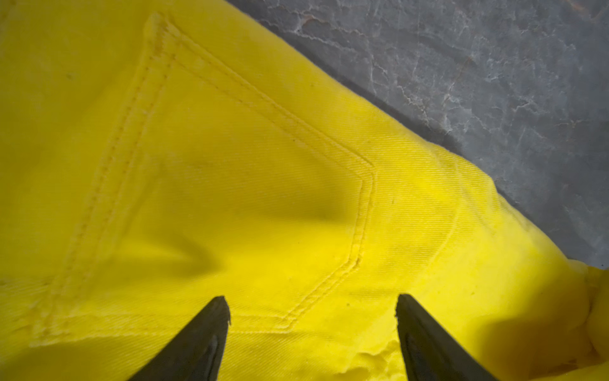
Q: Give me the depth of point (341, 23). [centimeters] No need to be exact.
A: 13
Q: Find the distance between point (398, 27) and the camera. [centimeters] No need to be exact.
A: 14
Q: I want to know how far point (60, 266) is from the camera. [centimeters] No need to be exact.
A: 9
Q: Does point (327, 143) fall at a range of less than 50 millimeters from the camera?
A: No
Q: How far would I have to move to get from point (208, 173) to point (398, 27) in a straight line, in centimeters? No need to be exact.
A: 15
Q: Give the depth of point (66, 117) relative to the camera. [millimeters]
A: 78
